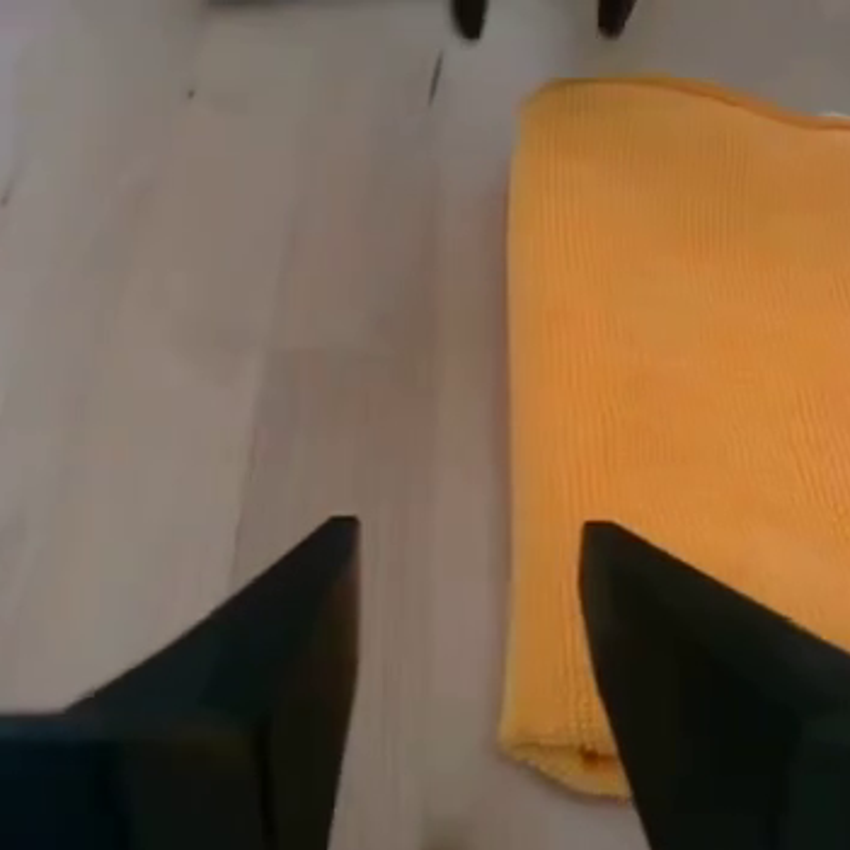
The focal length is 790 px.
how far left or right do the fingers have to go to be in line with the orange towel at 822,395
Measure in inches. Answer: 4 in right
How far in the gripper's pointing direction does the orange towel at 822,395 lie beyond the fingertips? Measure in inches. Answer: 4 in
